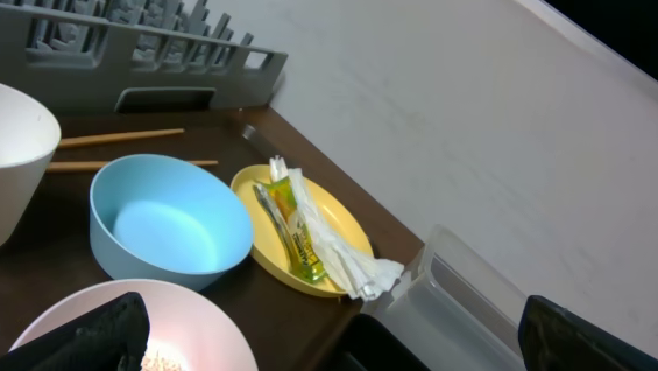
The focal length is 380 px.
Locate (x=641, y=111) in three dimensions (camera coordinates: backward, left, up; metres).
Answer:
(-0.486, -0.405, 0.096)

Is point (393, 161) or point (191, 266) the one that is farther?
point (393, 161)

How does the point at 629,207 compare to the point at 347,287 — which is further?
the point at 629,207

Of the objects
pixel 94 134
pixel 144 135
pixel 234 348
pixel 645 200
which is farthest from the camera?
pixel 645 200

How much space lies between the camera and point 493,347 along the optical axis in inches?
11.92

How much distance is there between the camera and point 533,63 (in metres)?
0.52

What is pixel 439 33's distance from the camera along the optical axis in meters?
0.56

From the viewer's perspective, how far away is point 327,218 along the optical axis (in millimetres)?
487

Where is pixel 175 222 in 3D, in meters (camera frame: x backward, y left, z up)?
(-0.328, 0.134, -0.032)

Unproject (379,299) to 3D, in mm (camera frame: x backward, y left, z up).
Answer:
(-391, -52, -118)

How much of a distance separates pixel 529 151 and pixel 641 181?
0.14 m

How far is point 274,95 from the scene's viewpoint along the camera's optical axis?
678mm

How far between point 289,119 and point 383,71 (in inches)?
7.31

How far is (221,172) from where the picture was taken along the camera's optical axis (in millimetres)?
430

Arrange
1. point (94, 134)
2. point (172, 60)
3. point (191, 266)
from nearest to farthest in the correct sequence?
1. point (191, 266)
2. point (94, 134)
3. point (172, 60)

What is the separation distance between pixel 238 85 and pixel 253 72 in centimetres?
3.2

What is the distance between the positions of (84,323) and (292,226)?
0.34 meters

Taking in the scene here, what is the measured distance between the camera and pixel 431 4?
55.3 cm

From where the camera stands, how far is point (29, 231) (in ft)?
0.81

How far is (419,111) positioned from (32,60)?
1.568 ft

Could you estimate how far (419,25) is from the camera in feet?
1.85

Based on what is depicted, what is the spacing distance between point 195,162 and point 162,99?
0.313ft

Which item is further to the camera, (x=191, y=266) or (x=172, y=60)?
(x=172, y=60)
